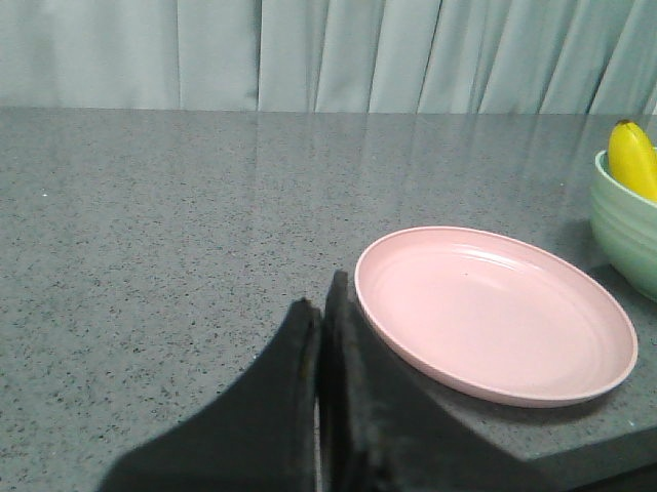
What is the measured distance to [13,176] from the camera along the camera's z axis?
1.678ft

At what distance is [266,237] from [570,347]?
0.260m

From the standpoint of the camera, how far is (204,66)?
2.410ft

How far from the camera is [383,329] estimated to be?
335 mm

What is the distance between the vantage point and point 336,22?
0.765 m

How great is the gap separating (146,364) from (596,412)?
0.921 feet

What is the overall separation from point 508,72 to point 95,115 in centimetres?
68.1

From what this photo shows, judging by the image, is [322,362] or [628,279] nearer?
[322,362]

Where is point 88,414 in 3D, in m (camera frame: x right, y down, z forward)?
(-0.131, 0.104, 0.276)

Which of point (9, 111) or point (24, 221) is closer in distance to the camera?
point (24, 221)

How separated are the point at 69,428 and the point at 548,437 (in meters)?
0.266

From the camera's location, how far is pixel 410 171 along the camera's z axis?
0.636m

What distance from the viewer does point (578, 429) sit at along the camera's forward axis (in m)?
0.302

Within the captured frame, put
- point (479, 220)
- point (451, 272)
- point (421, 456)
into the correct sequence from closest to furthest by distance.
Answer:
point (421, 456), point (451, 272), point (479, 220)

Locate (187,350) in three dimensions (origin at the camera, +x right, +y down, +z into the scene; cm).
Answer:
(-9.2, 8.2, 32.6)

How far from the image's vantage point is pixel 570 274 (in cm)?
41.3

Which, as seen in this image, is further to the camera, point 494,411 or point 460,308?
point 460,308

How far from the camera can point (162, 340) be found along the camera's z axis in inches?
13.03

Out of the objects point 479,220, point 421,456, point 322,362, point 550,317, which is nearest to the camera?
point 421,456

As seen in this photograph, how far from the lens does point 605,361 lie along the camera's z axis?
34.4cm

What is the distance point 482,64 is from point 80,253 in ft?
2.405

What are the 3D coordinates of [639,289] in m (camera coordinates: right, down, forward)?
(0.263, 0.056, 0.432)

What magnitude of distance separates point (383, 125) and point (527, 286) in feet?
1.432
